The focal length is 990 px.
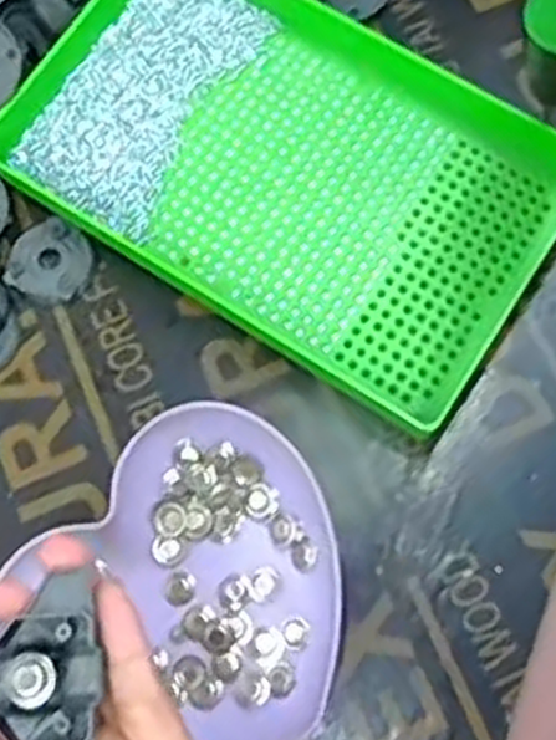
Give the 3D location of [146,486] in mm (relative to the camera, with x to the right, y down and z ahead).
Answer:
(-57, 51, 440)

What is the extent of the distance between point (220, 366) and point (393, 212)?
108 mm

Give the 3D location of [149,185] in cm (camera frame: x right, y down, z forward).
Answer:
(-6.0, -8.7, 46.6)

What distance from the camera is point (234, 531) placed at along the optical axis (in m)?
0.434

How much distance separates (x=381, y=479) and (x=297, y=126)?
0.173 meters

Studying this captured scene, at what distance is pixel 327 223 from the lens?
1.503 feet

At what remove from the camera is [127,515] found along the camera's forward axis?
0.438 metres

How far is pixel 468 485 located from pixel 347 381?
7.0cm

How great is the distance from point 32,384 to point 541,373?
23.3 cm

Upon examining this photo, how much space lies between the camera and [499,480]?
43.1 cm

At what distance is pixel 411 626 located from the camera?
1.381 ft

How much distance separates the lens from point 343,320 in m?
0.446

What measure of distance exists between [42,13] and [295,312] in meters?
0.191

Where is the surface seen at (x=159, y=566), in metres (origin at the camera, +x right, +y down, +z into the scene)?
(-0.050, 0.084, 0.433)

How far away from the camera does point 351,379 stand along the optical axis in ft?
1.439

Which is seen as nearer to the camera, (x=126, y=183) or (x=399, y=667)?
(x=399, y=667)

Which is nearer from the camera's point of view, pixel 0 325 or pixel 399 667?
pixel 399 667

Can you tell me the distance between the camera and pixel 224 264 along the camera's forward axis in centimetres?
45.7

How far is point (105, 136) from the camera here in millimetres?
471

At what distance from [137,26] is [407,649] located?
31.7cm
